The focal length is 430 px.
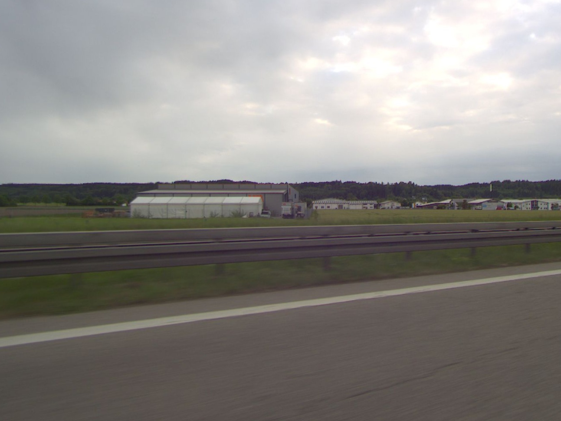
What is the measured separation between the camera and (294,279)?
7165mm

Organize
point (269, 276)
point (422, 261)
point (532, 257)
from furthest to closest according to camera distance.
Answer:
point (532, 257) → point (422, 261) → point (269, 276)

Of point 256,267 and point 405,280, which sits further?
point 256,267

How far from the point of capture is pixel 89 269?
242 inches

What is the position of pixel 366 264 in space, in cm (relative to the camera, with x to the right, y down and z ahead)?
(170, 103, 831)

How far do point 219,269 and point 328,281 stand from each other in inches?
76.7

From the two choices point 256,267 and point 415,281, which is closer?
point 415,281

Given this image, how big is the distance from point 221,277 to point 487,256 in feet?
20.4

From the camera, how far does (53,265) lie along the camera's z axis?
5.96 metres

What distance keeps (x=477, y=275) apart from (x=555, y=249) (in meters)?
4.50

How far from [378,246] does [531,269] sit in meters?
3.45

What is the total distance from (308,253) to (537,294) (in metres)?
3.71

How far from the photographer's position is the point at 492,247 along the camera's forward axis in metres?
10.8

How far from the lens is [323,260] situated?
7.92 m

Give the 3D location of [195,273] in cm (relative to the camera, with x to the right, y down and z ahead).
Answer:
(-140, 101, 744)

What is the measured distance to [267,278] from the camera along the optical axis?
23.4 ft

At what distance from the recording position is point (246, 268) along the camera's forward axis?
7815 mm

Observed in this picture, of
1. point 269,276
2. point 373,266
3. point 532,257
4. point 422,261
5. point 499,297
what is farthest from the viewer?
point 532,257

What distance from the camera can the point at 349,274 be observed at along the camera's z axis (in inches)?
300

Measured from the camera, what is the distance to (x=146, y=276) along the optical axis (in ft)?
23.5

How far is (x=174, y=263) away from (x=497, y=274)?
5958 mm

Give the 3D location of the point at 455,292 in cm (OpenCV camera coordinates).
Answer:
(276, 125, 648)
